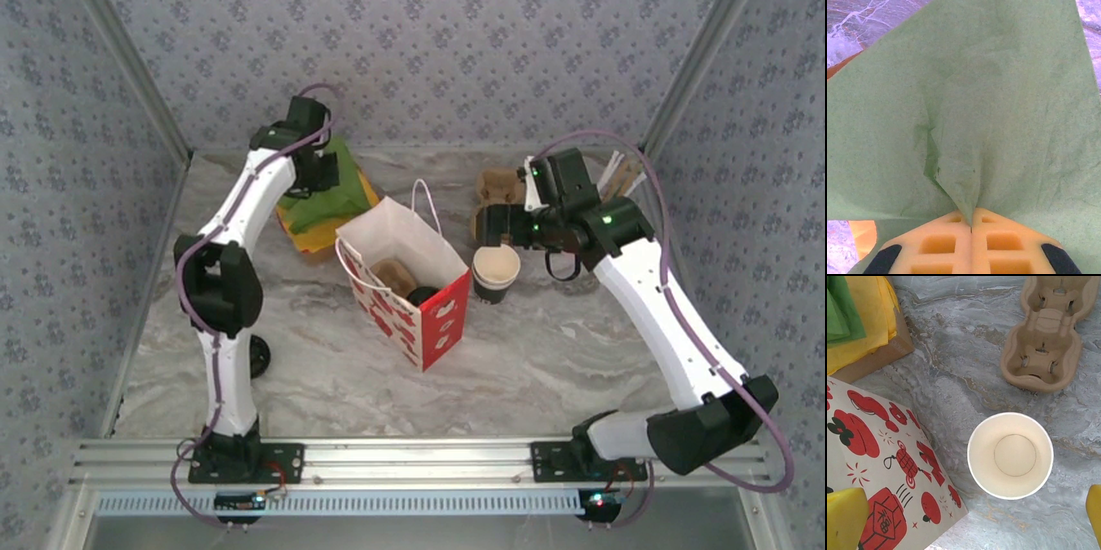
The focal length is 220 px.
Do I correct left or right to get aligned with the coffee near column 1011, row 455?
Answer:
Right
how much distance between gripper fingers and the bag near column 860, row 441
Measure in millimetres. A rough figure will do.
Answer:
156 mm
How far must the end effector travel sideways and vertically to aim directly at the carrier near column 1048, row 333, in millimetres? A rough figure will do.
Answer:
108 mm to the right, 39 mm up
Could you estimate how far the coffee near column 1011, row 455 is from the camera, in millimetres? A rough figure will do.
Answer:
328 mm
